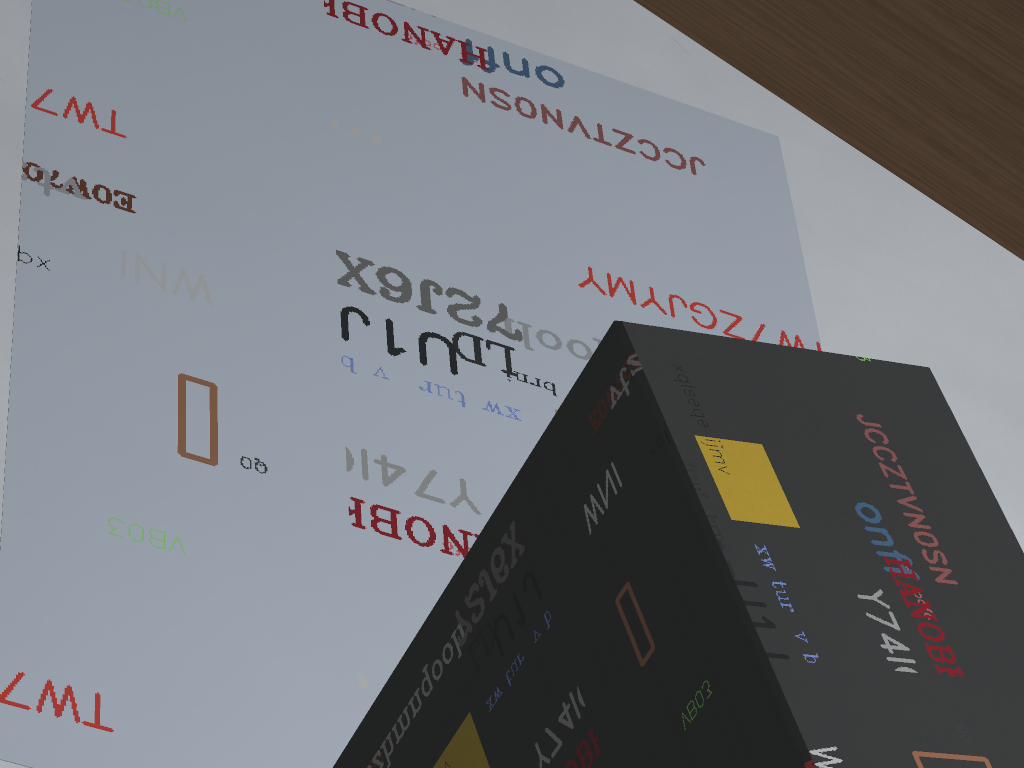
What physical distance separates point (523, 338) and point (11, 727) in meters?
0.205

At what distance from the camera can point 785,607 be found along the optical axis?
1.734ft

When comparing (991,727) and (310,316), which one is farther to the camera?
(310,316)

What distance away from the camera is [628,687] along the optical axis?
0.548 metres

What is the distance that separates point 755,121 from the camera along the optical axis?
95.7cm

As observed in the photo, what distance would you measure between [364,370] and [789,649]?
0.291m

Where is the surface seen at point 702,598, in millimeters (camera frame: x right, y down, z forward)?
(28, 32, 533)

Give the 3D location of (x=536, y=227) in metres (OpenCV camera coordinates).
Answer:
(0.006, -0.038, 0.872)

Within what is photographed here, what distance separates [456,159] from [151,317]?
0.410 feet

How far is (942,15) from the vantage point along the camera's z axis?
108.38 inches

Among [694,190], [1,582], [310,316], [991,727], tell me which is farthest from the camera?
[694,190]

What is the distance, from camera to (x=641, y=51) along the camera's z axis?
3.138ft

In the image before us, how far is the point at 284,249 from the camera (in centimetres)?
82.0

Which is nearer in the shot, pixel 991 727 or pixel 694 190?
pixel 991 727

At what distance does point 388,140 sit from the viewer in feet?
2.858

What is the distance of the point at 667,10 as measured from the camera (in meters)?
2.569

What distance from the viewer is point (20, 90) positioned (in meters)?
0.819

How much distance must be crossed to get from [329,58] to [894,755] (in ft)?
1.337

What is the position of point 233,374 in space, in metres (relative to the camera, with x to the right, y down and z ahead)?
(-0.061, -0.002, 0.778)

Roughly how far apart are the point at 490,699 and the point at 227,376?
0.209 m

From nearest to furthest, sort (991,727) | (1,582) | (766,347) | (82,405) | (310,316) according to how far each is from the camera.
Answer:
1. (991,727)
2. (766,347)
3. (1,582)
4. (82,405)
5. (310,316)

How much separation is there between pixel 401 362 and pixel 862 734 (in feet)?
1.011
